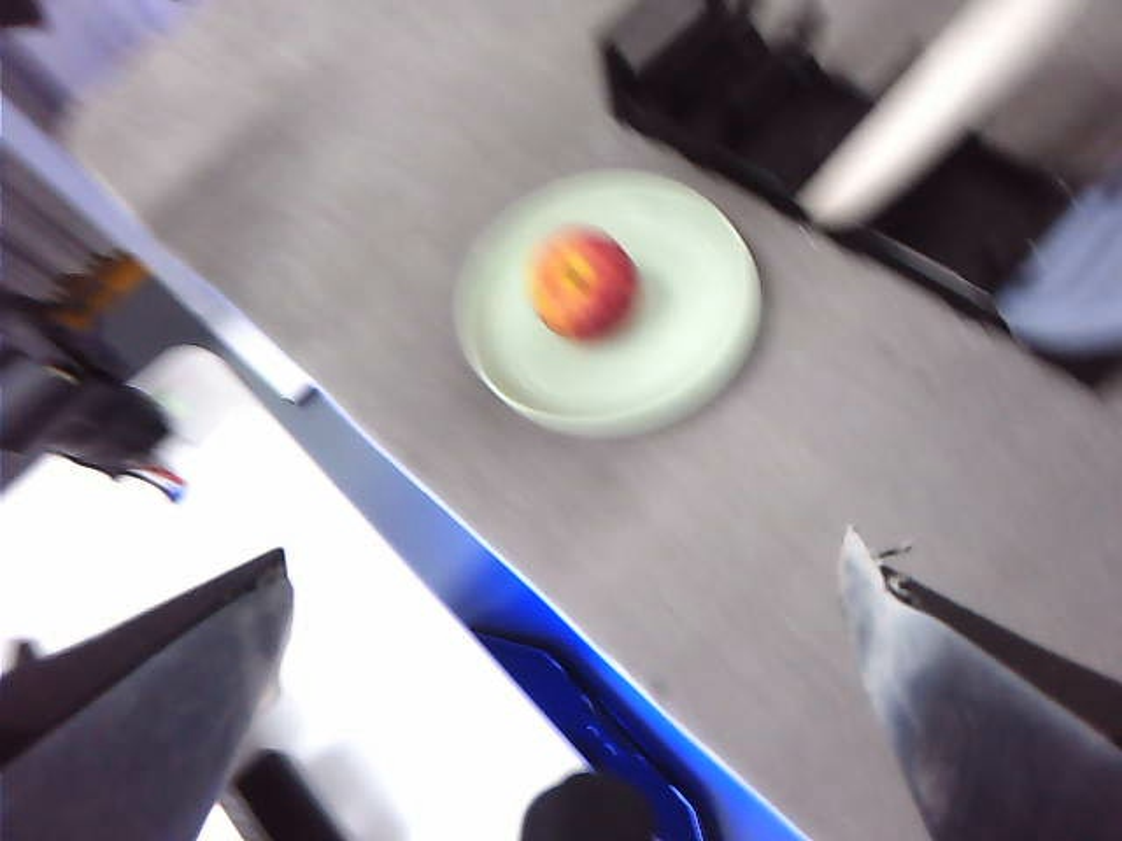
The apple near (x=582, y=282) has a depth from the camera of 49 cm.
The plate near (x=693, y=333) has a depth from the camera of 54 cm.
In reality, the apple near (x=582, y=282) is 7 cm wide.
